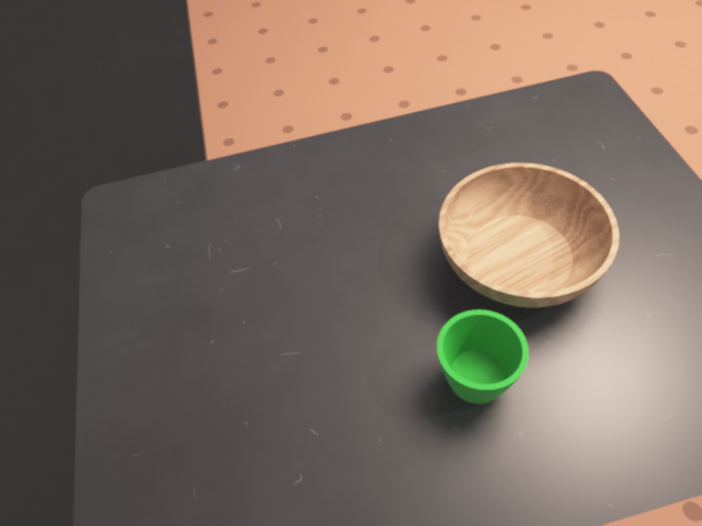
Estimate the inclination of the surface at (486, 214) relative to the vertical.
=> 50 degrees.
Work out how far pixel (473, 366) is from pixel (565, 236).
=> 13.9 centimetres.
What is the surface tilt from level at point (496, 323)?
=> 81 degrees.
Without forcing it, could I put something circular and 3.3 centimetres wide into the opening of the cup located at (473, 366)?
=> Yep.
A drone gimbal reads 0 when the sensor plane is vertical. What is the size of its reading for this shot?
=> 53 degrees.
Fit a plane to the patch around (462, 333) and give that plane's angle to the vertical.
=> 12 degrees.
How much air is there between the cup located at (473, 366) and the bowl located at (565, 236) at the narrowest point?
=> 1.7 centimetres.
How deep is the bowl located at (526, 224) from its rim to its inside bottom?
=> 3.6 centimetres.
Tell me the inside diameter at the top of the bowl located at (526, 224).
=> 12.0 centimetres.
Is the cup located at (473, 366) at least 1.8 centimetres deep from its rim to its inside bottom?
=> Yep.
